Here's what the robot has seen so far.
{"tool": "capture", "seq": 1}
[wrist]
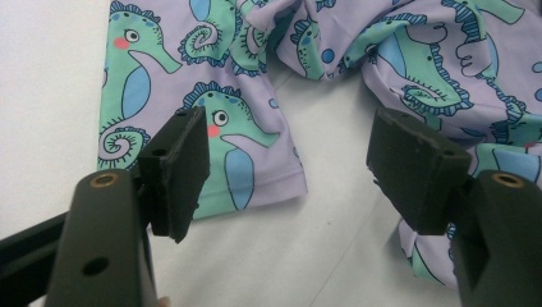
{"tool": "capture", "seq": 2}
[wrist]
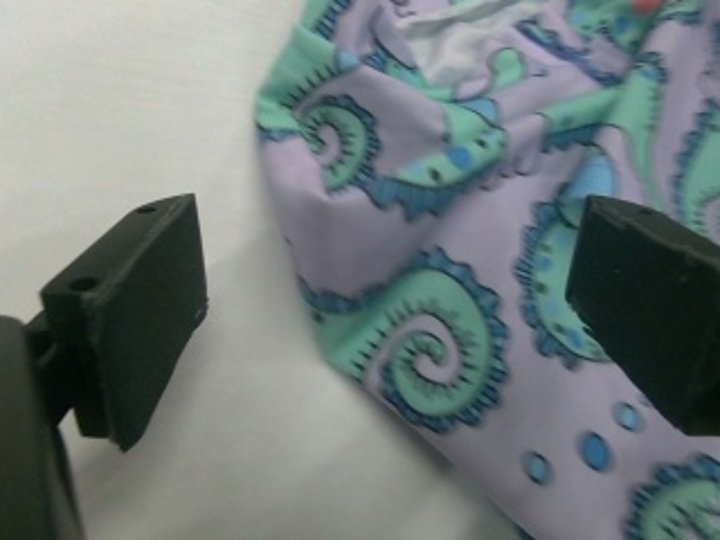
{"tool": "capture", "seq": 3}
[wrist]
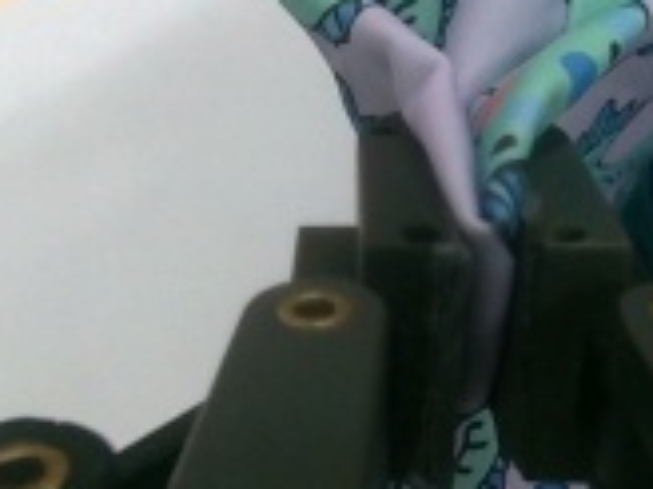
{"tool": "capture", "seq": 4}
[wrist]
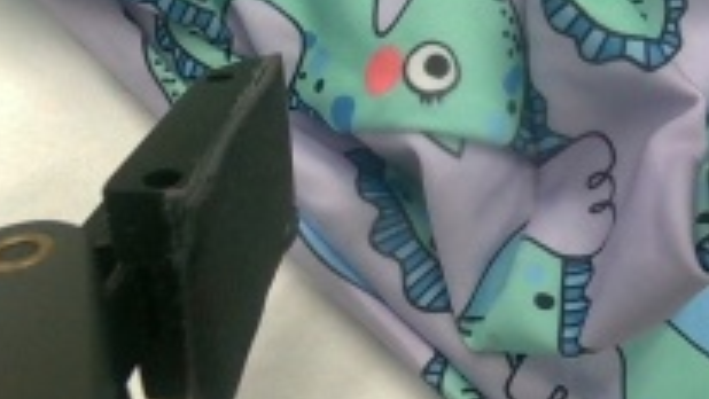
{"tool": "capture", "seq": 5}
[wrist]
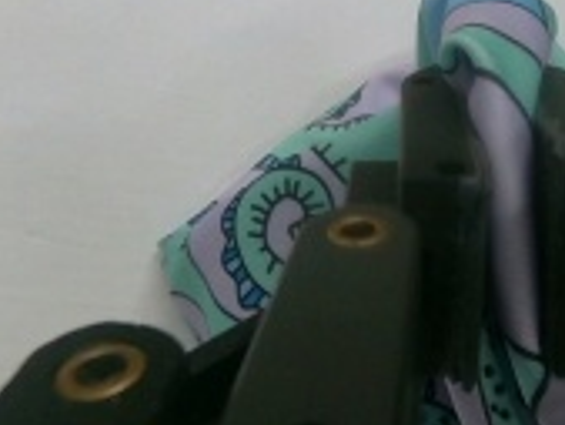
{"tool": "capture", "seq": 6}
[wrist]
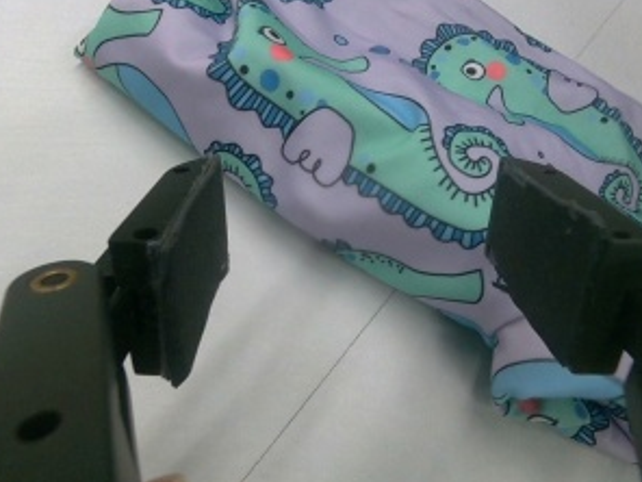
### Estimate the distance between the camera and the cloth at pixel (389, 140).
5.6 inches

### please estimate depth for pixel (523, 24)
10.0 inches

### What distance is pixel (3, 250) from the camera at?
5.8 inches

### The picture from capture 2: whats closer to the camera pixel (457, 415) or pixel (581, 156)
Pixel (457, 415)

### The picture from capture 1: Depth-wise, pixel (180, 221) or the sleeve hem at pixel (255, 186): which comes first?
Pixel (180, 221)

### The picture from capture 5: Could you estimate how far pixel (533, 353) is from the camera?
3.6 inches

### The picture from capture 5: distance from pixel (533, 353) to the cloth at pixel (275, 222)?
3.2 inches

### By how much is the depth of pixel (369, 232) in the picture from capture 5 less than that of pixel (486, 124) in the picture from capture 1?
3.0 inches

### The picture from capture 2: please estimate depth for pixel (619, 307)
3.5 inches

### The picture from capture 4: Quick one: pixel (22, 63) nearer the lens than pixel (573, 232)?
No

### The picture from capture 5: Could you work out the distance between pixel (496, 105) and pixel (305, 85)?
4.4 inches

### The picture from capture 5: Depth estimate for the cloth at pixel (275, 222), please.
6.5 inches

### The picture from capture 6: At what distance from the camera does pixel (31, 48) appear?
7.2 inches

